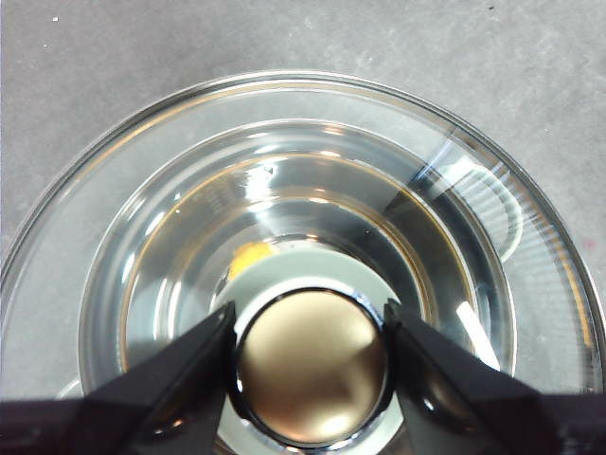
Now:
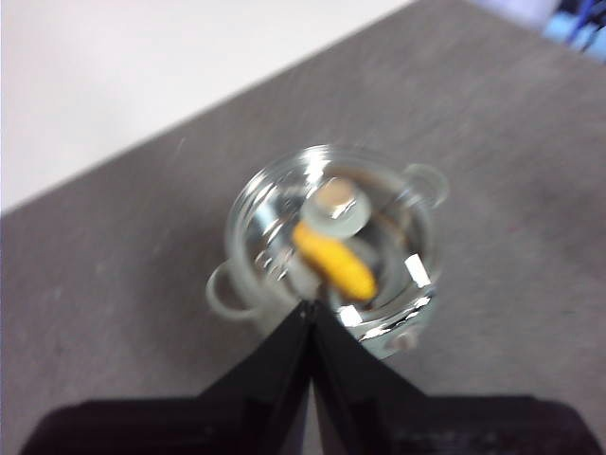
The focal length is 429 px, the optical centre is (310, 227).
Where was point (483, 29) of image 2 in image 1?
out of view
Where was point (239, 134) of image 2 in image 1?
[162, 15]
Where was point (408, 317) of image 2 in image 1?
out of view
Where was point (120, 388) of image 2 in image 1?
out of view
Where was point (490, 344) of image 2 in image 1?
hidden
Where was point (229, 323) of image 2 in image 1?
hidden
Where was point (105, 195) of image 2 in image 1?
out of view
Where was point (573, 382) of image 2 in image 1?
out of view
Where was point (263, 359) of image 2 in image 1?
on the gripper
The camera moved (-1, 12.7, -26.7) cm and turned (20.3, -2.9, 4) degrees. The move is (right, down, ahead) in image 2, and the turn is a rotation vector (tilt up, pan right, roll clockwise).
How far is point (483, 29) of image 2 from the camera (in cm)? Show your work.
Same point in image 1: out of view, so can't triangulate
Depth ≈ 89.6 cm
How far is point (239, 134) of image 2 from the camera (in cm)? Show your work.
Same point in image 1: (162, 15)
Lens distortion: small
Corrected for the turn = (162, 15) rotated by (-20.3, 2.9, -4) degrees = (191, 192)
Disparity in y = 192 − 134 = 58 px
Pixels from centre = 192 − 227 = -35 px
Depth = (focal length × move down − pixels from centre × move ahead) ÷ disparity = (429 × 12.7 − (-35) × (-26.7)) ÷ 58 = (5448.3 − 934.5) ÷ 58 = 4513.8 ÷ 58 = 77.8 cm
